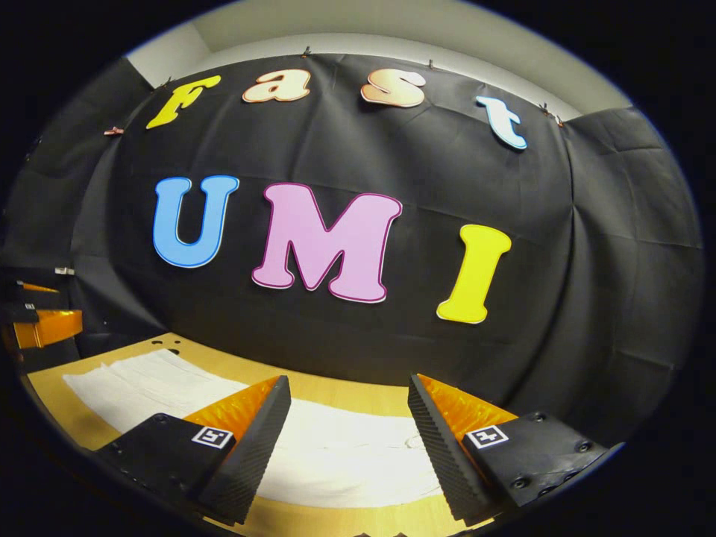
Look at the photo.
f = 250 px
What's the range from the camera to the point at <359, 155>, in cm? Round it. Return JSON.
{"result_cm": 55}
Could you estimate how far the point at <432, 316> is from the camera, in cm? Round it. Return JSON.
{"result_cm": 62}
Measure how far the point at <526, 230> and the point at <312, 129> are from each other. Use cm. Round it. Return JSON.
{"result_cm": 70}
Let me check the distance from the point at <432, 316> to the point at <398, 246>. Use cm. Round it. Return JSON.
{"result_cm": 24}
From the camera, how far is the point at <398, 246>, in cm? Round it. Return JSON.
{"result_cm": 58}
I want to know how far the point at <152, 341> is from the camera. Use cm. Round it. Return JSON.
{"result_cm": 59}
